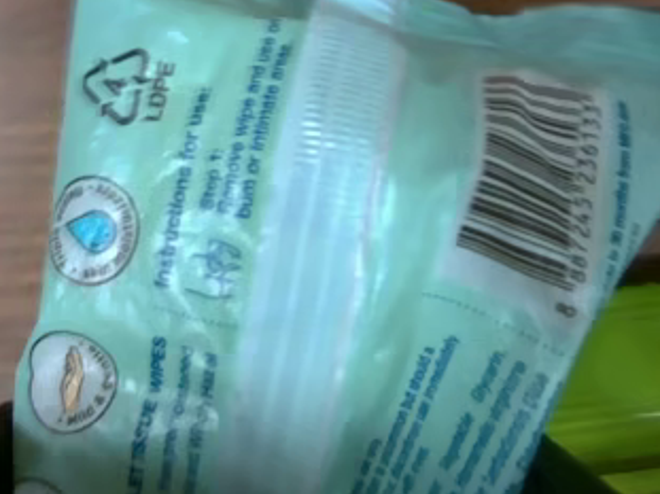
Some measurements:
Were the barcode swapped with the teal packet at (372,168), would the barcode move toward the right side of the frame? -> no
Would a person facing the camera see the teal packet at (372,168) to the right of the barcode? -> yes
